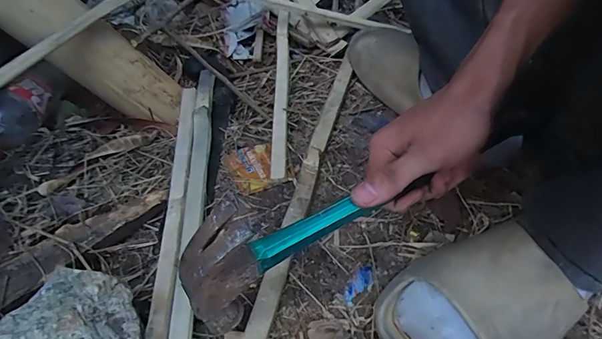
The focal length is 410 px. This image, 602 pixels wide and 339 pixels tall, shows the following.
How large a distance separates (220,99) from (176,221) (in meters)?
0.207

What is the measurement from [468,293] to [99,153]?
40.2 centimetres

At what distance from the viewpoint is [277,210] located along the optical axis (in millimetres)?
428

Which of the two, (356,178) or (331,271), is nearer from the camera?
(331,271)

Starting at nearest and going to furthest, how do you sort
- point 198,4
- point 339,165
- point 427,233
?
point 427,233, point 339,165, point 198,4

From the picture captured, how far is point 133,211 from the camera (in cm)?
39.5

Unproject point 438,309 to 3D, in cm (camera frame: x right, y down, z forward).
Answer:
(11.2, 11.4, 33.6)

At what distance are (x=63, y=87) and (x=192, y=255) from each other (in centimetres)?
40.9

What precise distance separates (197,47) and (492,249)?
518 mm

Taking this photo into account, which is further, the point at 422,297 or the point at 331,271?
the point at 331,271

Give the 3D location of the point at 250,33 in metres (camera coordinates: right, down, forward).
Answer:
(-0.086, -0.233, 0.709)

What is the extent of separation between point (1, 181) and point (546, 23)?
53.1 cm

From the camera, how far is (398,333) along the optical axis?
34.6 centimetres

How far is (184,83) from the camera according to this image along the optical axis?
0.640 m

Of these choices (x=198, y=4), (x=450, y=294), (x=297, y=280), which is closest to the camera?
(x=450, y=294)

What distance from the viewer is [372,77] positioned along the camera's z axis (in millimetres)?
551

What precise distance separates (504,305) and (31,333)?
1.095ft

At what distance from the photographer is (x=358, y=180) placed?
0.464m

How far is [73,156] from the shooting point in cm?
47.4

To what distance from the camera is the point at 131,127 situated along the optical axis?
52.7cm

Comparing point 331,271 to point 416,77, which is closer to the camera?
point 331,271

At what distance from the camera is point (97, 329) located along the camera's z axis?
26.8 cm

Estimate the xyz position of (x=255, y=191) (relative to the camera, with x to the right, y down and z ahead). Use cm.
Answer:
(-4.9, 2.3, 44.6)
